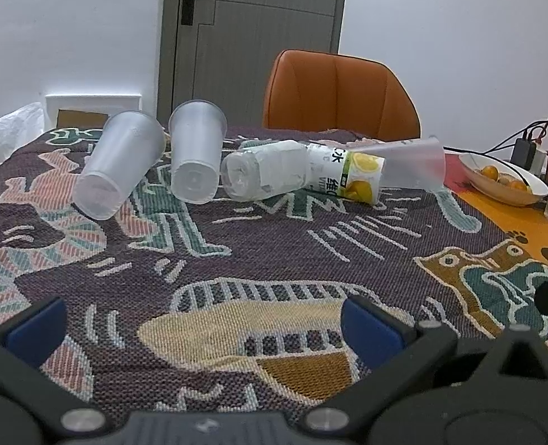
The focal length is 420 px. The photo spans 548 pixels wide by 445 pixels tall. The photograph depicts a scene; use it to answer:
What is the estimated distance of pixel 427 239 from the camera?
0.457m

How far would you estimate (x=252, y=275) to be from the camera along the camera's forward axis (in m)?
0.355

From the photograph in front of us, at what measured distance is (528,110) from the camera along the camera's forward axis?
967 mm

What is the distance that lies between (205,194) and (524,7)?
1.072 meters

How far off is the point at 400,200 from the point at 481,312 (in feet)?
0.738

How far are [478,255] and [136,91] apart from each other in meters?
1.650

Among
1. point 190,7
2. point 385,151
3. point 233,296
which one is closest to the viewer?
point 233,296

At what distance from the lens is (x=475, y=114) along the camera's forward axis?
1.167 metres

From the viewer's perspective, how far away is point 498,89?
105.9cm

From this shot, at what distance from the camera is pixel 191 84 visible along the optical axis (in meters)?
1.786

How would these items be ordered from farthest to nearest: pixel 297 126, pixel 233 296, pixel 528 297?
pixel 297 126, pixel 528 297, pixel 233 296

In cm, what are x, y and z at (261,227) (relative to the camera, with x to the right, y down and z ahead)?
(-1.3, 0.5, 43.4)

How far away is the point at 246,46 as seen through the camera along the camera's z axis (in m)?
1.786

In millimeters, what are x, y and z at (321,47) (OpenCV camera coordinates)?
(251, -842, 1899)

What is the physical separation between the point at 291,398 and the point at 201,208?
0.836ft

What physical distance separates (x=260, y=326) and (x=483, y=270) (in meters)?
0.252

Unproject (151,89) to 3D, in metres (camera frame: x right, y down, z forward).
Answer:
(-0.536, -0.596, 1.737)

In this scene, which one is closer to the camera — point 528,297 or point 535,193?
point 528,297

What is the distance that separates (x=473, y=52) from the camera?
112.6cm

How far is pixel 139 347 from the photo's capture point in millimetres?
256

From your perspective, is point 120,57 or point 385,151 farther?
point 120,57

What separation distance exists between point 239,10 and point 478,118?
3.755ft

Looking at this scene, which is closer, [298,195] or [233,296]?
[233,296]
